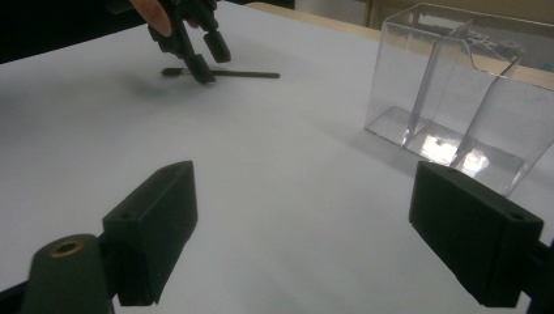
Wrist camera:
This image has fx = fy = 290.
Q: Roughly how far is the spot at (290, 301) from the spot at (520, 213) in the actual scene? Answer in centimetres. Tell me briefly.
A: Just about 13.2cm.
Q: What's the camera depth reading for the spot at (507, 67)? Answer in centimetres. Answer in a sentence.
A: It's 19.8cm away.
Q: Is the spot at (80, 208) farther from the camera than the spot at (290, 301), or is it the other way around? Tell me briefly.
A: The spot at (80, 208).
Q: Could you estimate how far the spot at (349, 79) is from the camera? Answer in centimetres. Tell me briefly.
A: Looks like 35.3cm.
Q: Give me the depth of the spot at (486, 127). Answer in centimetres. Tell me briefly.
A: Estimated at 19.1cm.
Q: Quick check: how far is the spot at (514, 279) from the spot at (80, 208)? Answer in centimetres. Tell me briefly.
A: Best guess: 26.5cm.
Q: how far between the spot at (486, 127) and the spot at (349, 79)
Answer in centimetres. Tell me briefly.
A: About 18.7cm, straight-line.
Q: What's the z-distance of the spot at (520, 213) from the camera? Answer in centimetres. Answer in a sentence.
A: I'd say 6.5cm.
